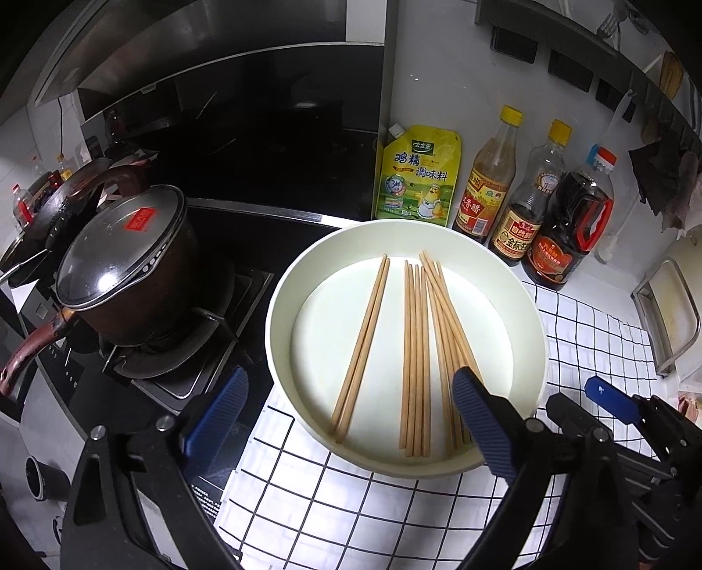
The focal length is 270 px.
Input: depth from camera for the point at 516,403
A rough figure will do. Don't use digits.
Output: twenty-two centimetres
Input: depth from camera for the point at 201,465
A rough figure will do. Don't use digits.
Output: six centimetres
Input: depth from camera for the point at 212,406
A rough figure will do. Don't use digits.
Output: eight centimetres
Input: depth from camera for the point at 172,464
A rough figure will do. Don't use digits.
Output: five centimetres
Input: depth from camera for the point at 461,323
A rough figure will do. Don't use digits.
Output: thirty-one centimetres
